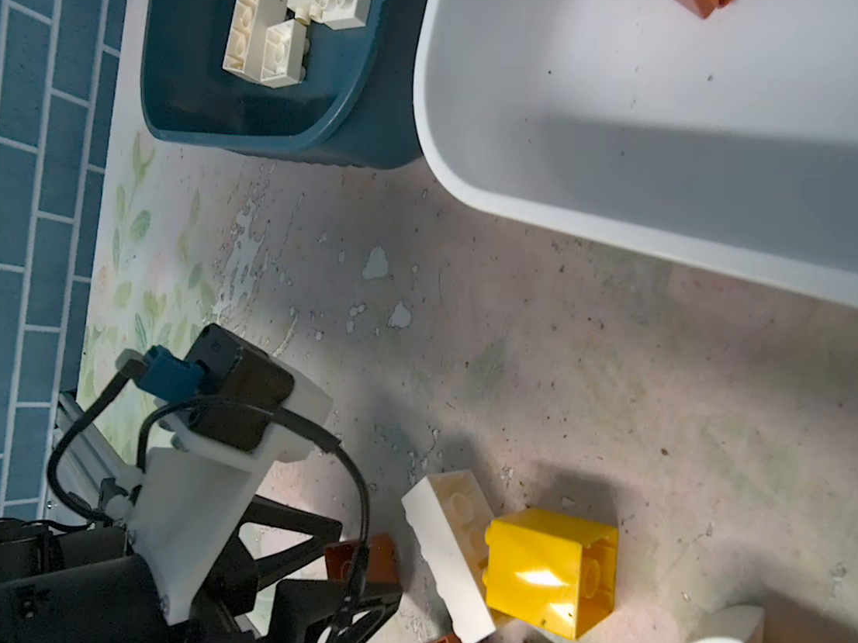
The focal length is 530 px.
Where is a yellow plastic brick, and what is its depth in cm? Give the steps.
Location: (551, 555)
Edges: (489, 558), (613, 587)
Span in pixels = sqrt((613 - 489)**2 + (587 - 558)**2) = 127 px
Physical span ~ 4.7 cm
Depth = focal length * physical span / span in pixels = 530 * 4.7 / 127 = 19.6 cm
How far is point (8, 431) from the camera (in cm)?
64.6
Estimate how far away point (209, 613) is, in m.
0.176
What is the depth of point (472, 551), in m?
0.221
